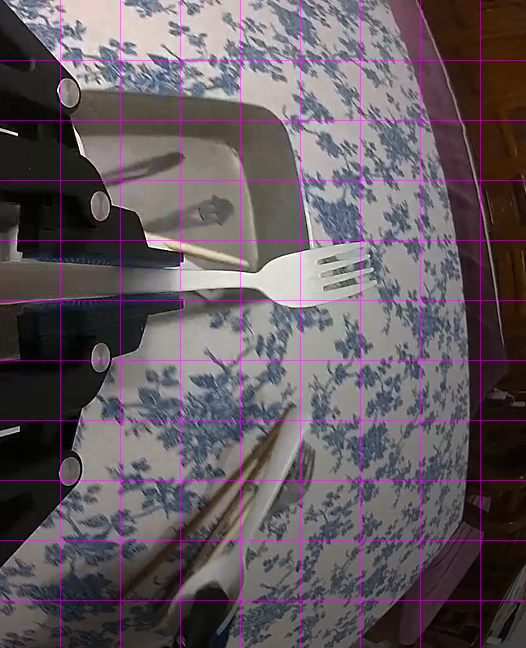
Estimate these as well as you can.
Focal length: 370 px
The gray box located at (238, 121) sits 21.5 cm from the camera.
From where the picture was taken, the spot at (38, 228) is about 6.2 cm away.
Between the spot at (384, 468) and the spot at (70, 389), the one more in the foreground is the spot at (70, 389).
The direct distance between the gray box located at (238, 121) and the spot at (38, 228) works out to 19.3 cm.
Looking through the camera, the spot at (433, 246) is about 45.1 cm away.
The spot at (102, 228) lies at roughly 8.1 cm from the camera.
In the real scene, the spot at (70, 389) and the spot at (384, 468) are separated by 39.3 cm, point to point.
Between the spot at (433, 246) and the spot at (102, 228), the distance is 46.5 cm.
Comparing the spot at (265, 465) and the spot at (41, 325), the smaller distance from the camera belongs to the spot at (41, 325).
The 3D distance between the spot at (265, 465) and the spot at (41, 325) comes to 24.4 cm.
